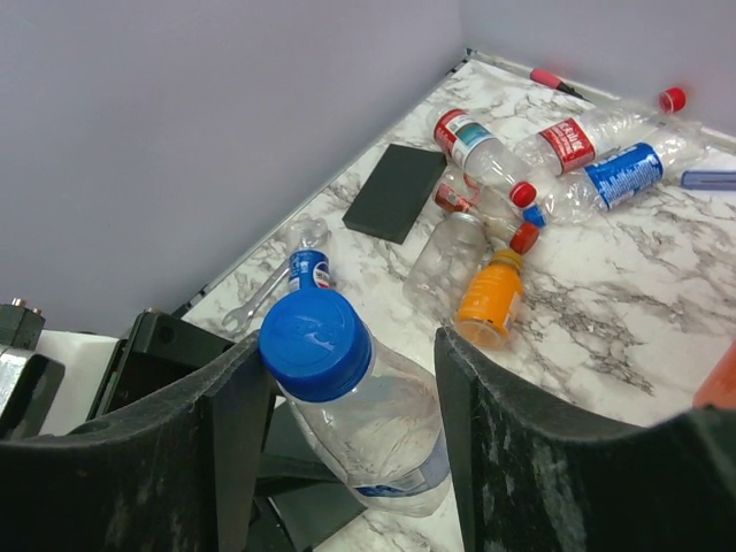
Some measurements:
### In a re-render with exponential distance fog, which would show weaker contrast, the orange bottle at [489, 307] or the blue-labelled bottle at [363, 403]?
the orange bottle

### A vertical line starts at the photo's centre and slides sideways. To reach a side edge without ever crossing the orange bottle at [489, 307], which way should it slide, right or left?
left

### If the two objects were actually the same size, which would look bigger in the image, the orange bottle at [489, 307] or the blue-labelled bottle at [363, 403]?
the blue-labelled bottle

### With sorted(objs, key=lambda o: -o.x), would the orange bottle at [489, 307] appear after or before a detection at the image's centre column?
before

